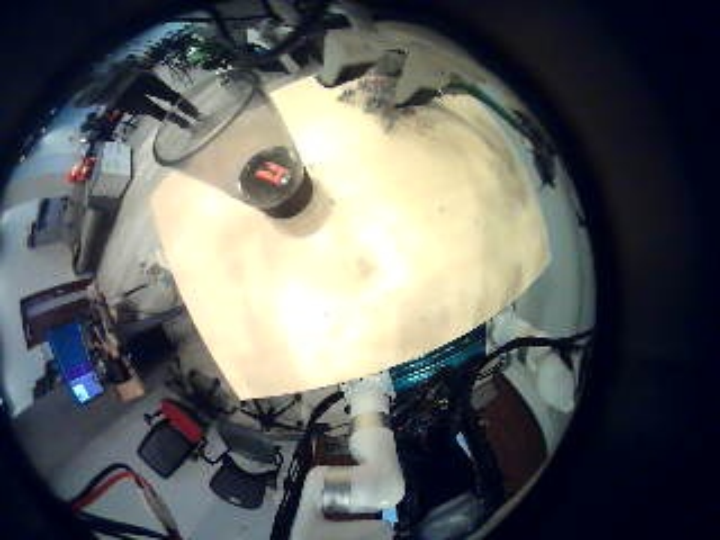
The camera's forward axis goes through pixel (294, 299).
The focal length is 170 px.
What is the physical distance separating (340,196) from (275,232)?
151mm

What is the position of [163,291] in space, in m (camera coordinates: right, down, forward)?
(-1.244, -0.075, 1.351)

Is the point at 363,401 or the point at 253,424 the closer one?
the point at 363,401

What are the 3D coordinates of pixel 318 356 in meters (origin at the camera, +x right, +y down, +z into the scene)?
(0.057, 0.135, 0.381)

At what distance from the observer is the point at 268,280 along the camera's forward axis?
0.367 metres

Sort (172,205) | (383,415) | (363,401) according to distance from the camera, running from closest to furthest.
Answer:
(383,415) < (363,401) < (172,205)

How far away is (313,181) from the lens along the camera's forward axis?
295mm

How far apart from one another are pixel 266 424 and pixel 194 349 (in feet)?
3.323

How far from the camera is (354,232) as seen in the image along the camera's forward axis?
0.987ft

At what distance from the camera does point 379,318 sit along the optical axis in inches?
12.82

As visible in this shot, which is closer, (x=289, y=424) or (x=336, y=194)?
(x=336, y=194)

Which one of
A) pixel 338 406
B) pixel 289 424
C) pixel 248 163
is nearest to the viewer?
pixel 248 163

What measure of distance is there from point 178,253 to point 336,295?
0.443 meters

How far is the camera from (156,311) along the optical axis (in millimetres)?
1420

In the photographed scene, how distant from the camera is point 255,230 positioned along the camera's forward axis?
349 mm

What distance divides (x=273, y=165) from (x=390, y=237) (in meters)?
0.247

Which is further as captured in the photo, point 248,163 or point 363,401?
point 363,401

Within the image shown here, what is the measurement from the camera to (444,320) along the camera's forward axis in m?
0.288

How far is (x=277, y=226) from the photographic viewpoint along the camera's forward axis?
33.4cm

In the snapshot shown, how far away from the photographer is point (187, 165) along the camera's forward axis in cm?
10.4

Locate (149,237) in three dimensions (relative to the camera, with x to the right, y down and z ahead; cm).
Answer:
(-108.0, -46.5, 96.6)

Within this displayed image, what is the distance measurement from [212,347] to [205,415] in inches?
72.13

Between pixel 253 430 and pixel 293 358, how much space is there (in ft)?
3.017
